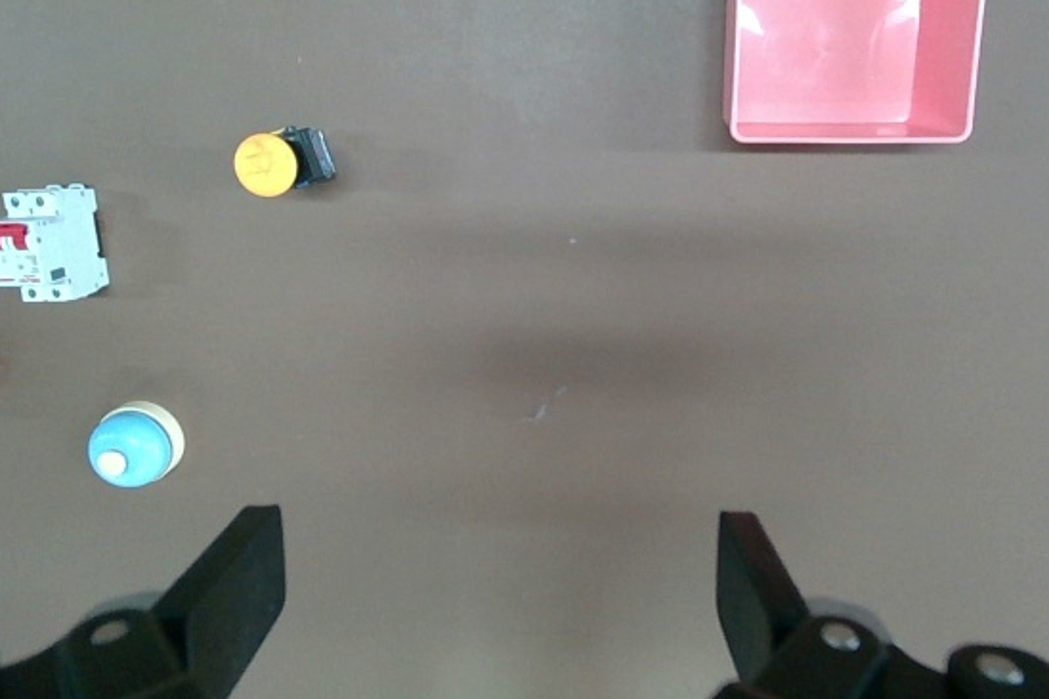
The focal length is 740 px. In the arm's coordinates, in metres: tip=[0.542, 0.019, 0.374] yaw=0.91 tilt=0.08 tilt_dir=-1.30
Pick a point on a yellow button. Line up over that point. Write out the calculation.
Yellow button: pixel (266, 161)
Going straight down, the gripper lands at: (562, 248)
Error right in the image ≈ -0.178 m
Error up in the image ≈ 0.068 m
Image right, in the arm's axes = (cos(yaw), sin(yaw)) = (cos(0.91), sin(0.91)) = (0.614, 0.790)
Image up, in the arm's axes = (-sin(yaw), cos(yaw)) = (-0.790, 0.614)
Move = error right × image right + error up × image up = -0.178 × (0.614, 0.790) + 0.068 × (-0.790, 0.614) = (-0.163, -0.099) m
Target = tip + move = (0.542, 0.019) + (-0.163, -0.099) = (0.379, -0.080) m
Distance to move = √((-0.163)² + (-0.099)²) = 0.191 m
Lined up before the move (within 0.02 m)? 0.191 ≥ 0.02, so no
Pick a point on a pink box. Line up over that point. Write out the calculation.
Pink box: pixel (851, 46)
Going straight down, the gripper lands at: (562, 248)
Error right in the image ≈ 0.198 m
Error up in the image ≈ 0.140 m
Image right, in the arm's axes = (cos(yaw), sin(yaw)) = (cos(0.91), sin(0.91)) = (0.614, 0.790)
Image up, in the arm's axes = (-sin(yaw), cos(yaw)) = (-0.790, 0.614)
Move = error right × image right + error up × image up = 0.198 × (0.614, 0.790) + 0.140 × (-0.790, 0.614) = (0.011, 0.242) m
Target = tip + move = (0.542, 0.019) + (0.011, 0.242) = (0.553, 0.261) m
Distance to move = √(0.011² + 0.242²) = 0.242 m
Lined up before the move (within 0.02 m)? 0.242 ≥ 0.02, so no
